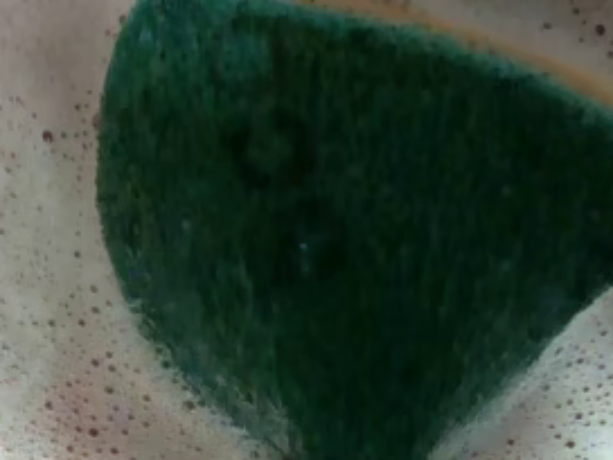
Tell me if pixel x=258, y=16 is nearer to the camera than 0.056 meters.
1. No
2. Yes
1. No
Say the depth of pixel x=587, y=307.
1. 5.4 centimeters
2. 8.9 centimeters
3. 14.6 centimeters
2. 8.9 centimeters
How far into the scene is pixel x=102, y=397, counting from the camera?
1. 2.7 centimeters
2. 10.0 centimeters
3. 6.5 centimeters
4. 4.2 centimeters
2. 10.0 centimeters
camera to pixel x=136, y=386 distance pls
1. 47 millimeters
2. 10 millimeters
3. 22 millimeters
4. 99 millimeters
4. 99 millimeters
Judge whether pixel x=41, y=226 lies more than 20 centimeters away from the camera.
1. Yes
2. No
2. No
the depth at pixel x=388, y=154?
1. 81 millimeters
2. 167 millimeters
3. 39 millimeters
1. 81 millimeters
